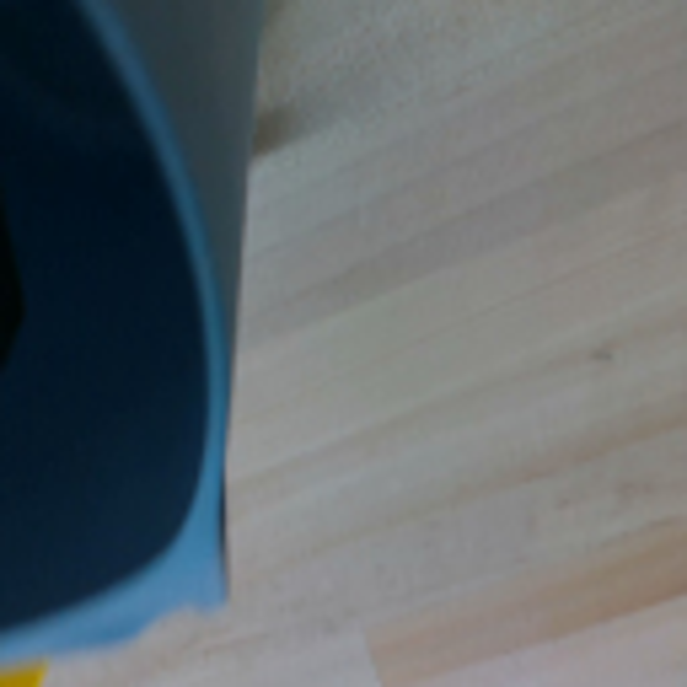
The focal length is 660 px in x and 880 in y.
I'd like the distance from the camera to pixel column 389, row 190. Give it in inches. A rough figure will do. Use a full sentence.
=> The z-distance from the camera to pixel column 389, row 190 is 7 in.
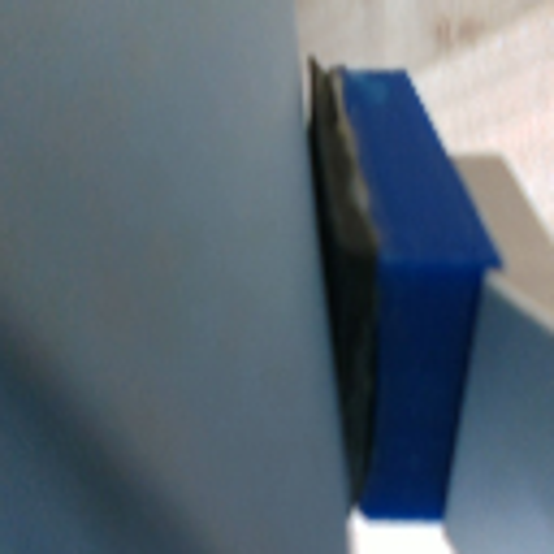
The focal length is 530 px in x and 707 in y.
I'd like the distance from the camera to pixel column 409, row 530. Give it in inches. A rough figure will do. Use a full sentence.
=> The z-distance from the camera to pixel column 409, row 530 is 7 in.
